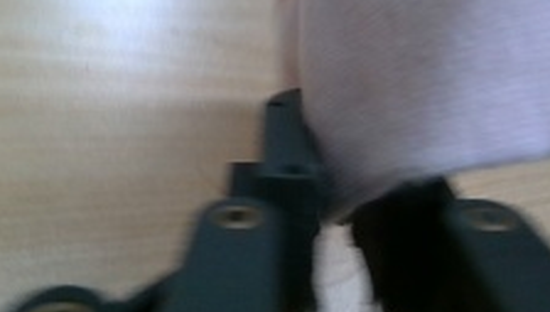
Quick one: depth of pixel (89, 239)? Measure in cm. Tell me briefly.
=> The camera is separated from pixel (89, 239) by 12.4 centimeters.
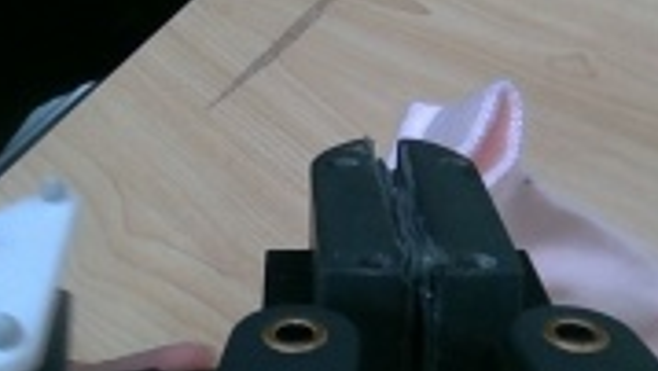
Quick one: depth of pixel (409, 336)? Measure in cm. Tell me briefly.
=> The camera is separated from pixel (409, 336) by 8.2 centimeters.
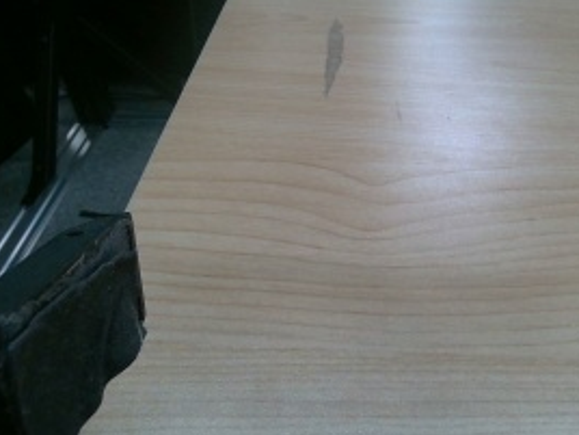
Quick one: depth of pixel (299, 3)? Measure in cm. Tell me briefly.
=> The camera is separated from pixel (299, 3) by 31.6 centimeters.
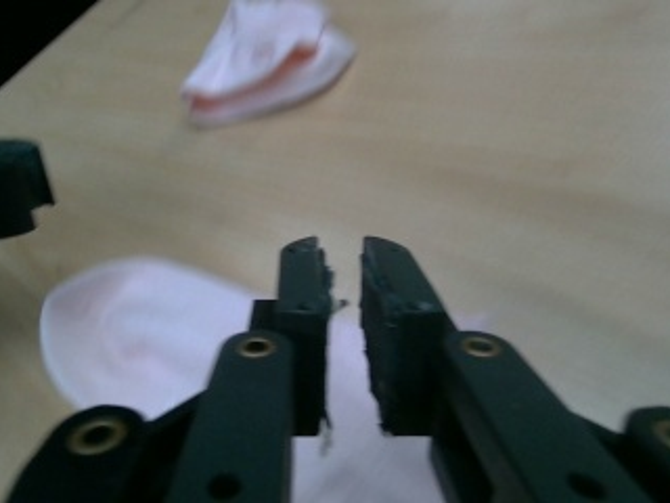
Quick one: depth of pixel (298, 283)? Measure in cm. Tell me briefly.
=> The camera is separated from pixel (298, 283) by 8.1 centimeters.
